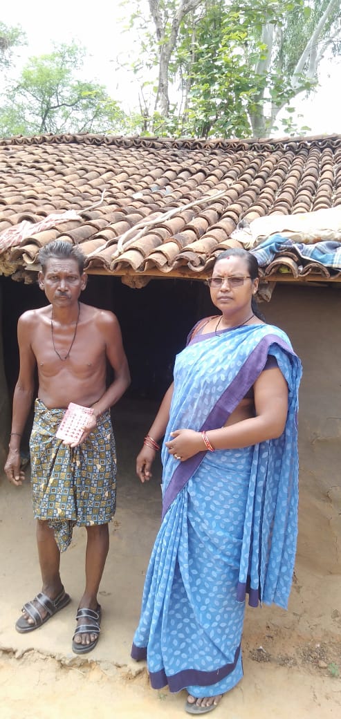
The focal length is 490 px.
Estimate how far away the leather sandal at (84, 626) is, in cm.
263.3
